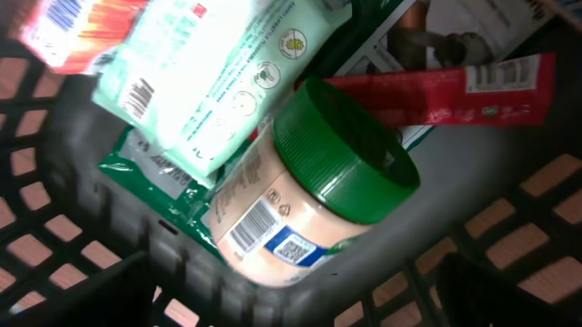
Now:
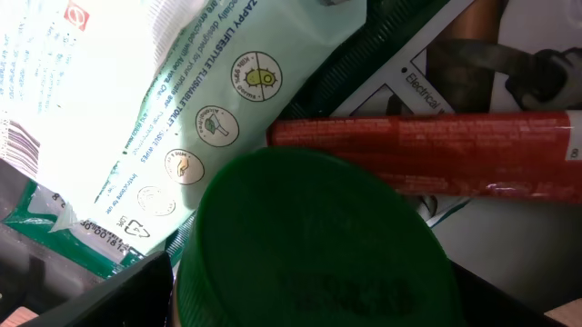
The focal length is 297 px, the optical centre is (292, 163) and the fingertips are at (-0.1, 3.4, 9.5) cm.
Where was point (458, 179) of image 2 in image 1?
[410, 110]
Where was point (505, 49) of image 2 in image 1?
[430, 33]
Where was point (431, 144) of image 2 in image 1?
[392, 88]
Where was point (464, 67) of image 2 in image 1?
[408, 44]
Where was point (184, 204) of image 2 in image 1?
[240, 132]
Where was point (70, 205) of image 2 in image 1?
[158, 140]
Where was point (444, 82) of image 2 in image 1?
[398, 53]
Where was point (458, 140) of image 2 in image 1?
[407, 84]
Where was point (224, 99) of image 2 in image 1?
[273, 57]
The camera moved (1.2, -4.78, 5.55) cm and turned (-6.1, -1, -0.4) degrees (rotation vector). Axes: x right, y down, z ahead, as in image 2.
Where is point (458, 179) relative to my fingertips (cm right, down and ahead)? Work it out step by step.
Match in image 1: (410, 110)
Lens distortion: small
Corrected for the turn = (410, 110) rotated by (6.1, 1, 0.4) degrees = (420, 77)
Disparity in y = 77 − 179 = -102 px
Pixels from centre = 77 − 163 = -86 px
Depth = (focal length × move down − pixels from centre × move ahead) ÷ disparity = (297 × (-4.78) − (-86) × 5.55) ÷ (-102) = (-1419.66 − (-477.3)) ÷ (-102) = -942.36 ÷ (-102) = 9.2 cm
Right of the camera = (x − centre x) × depth ÷ focal length = (458 − 292) × 9.2 ÷ 297 = 5.1 cm
Down from the camera = (y − centre y) × depth ÷ focal length = (179 − 163) × 9.2 ÷ 297 = 0.5 cm
From the fingertips = (right, down, depth) − fingertips = (5.1, 0.5, 9.2) − (-0.1, 3.4, 9.5) = (5.2, -2.9, -0.3) cm
If I closed now, would that point be between the fingertips? no
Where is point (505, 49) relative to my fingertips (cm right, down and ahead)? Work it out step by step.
Match in image 1: (430, 33)
Lens distortion: small
Corrected for the turn = (430, 33) rotated by (6.1, 1, 0.4) degrees = (445, -7)
Disparity in x = 445 − 505 = -60 px
Pixels from centre = 445 − 292 = 153 px
Depth = (focal length × move right − pixels from centre × move ahead) ÷ disparity = (297 × 1.2 − 153 × 5.55) ÷ (-60) = (356.4 − 849.15) ÷ (-60) = -492.75 ÷ (-60) = 8.2 cm
Right of the camera = (x − centre x) × depth ÷ focal length = (505 − 292) × 8.2 ÷ 297 = 5.9 cm
Down from the camera = (y − centre y) × depth ÷ focal length = (49 − 163) × 8.2 ÷ 297 = -3.1 cm
From the fingertips = (right, down, depth) − fingertips = (5.9, -3.1, 8.2) − (-0.1, 3.4, 9.5) = (6.0, -6.5, -1.3) cm
If I closed now, would that point be between the fingertips? no
